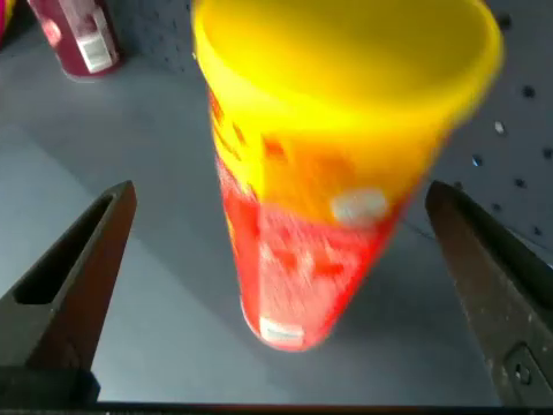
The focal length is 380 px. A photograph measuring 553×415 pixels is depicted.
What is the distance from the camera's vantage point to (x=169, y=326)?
0.252 metres

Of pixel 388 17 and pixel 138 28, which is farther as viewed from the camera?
pixel 138 28

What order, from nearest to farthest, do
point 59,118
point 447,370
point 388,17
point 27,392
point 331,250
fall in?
point 27,392, point 388,17, point 331,250, point 447,370, point 59,118

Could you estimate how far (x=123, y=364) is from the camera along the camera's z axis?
0.237 metres

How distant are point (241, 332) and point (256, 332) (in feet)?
0.053

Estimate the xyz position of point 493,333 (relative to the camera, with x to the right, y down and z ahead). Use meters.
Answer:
(0.050, 0.029, 0.091)

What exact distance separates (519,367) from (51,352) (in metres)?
0.095

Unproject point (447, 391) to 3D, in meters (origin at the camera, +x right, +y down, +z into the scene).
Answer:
(0.105, 0.113, 0.240)

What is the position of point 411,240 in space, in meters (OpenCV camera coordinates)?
(0.102, 0.025, 0.294)

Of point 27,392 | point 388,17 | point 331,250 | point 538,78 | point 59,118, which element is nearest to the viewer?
point 27,392

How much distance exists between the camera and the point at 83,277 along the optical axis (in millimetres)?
83

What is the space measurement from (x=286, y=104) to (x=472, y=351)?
0.811 feet

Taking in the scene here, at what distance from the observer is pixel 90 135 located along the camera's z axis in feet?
1.135

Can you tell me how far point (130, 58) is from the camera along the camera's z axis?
0.410 metres

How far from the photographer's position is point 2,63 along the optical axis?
400 mm

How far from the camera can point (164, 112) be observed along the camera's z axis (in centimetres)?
36.7

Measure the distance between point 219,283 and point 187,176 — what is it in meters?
0.103

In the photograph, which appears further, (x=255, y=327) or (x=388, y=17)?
(x=255, y=327)

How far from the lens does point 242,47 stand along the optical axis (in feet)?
0.262

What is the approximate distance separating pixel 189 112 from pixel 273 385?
10.13 inches

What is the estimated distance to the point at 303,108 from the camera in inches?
2.94

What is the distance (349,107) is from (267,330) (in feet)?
0.554

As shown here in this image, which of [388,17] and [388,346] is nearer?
[388,17]
